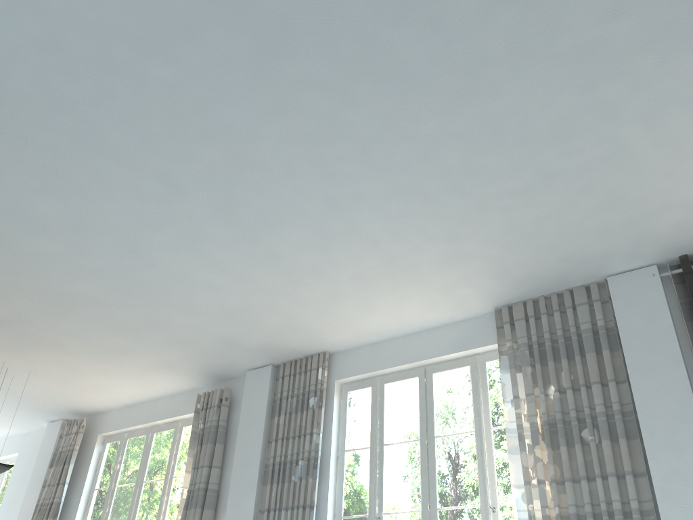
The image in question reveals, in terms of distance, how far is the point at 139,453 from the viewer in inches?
300

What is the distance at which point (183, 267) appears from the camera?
200 inches

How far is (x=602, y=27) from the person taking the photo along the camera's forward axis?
9.85ft

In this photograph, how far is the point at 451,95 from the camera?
3.40 metres

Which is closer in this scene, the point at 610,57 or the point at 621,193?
the point at 610,57

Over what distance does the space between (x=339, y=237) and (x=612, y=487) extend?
261 centimetres

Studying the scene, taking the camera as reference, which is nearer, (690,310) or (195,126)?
(195,126)

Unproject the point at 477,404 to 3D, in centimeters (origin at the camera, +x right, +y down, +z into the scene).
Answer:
(114, 120, 524)

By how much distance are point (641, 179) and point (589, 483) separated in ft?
7.07

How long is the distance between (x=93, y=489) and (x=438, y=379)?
506 cm

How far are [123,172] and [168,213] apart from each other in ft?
1.58

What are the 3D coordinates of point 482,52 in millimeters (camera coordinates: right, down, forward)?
(717, -1131, 3156)

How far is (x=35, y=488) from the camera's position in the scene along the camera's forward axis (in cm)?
820

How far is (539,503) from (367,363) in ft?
7.11

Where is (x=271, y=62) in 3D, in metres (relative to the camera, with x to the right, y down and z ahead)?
(-0.41, -1.12, 3.27)

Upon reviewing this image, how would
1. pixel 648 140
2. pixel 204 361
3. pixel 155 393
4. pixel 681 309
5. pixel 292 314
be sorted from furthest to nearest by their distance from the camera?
pixel 155 393
pixel 204 361
pixel 292 314
pixel 681 309
pixel 648 140

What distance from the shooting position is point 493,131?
3621mm

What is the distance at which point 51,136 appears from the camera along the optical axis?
12.6ft

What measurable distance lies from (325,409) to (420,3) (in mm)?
4191

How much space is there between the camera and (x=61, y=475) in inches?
311

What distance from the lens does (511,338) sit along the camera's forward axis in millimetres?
5154

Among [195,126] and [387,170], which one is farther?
[387,170]

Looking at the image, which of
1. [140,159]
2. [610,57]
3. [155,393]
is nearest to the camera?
[610,57]
